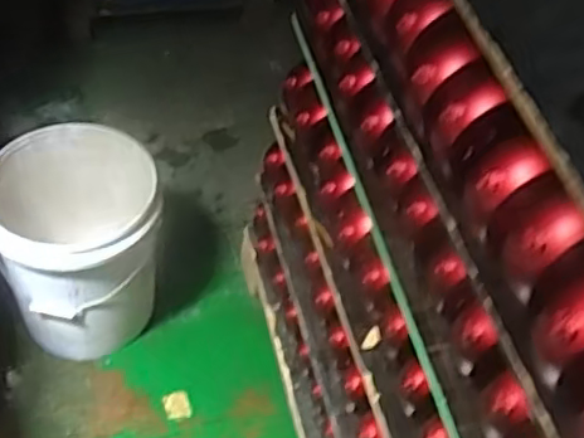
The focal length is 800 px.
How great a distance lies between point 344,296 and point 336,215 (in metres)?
0.119

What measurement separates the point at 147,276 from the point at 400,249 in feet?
1.775

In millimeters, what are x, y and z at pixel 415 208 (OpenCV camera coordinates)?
(143, -12, 924)

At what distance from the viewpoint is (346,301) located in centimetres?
116.4

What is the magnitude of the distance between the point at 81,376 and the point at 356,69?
2.714 ft

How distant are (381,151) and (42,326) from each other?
77.2 centimetres

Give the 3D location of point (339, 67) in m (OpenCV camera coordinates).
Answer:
(0.067, -0.215, 1.131)

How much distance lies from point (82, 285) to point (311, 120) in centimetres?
48.9

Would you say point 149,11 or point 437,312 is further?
point 149,11

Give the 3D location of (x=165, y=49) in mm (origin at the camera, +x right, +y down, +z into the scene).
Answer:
(-331, -443, 2079)

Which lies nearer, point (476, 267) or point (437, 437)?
point (476, 267)

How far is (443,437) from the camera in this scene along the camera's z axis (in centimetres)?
91.9

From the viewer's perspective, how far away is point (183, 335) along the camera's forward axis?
1594 mm

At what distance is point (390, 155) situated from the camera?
3.323 ft

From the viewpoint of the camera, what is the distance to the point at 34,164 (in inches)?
57.73

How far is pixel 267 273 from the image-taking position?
1546mm

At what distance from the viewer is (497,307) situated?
2.407ft

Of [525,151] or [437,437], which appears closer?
[525,151]

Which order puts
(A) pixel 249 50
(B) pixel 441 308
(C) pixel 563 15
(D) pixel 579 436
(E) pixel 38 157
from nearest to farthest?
(D) pixel 579 436 → (C) pixel 563 15 → (B) pixel 441 308 → (E) pixel 38 157 → (A) pixel 249 50

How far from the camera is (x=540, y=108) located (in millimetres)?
664

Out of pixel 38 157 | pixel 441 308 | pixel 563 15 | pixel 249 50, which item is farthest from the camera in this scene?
pixel 249 50

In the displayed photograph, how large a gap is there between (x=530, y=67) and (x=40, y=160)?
3.337 feet

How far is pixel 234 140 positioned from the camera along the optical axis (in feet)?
6.337
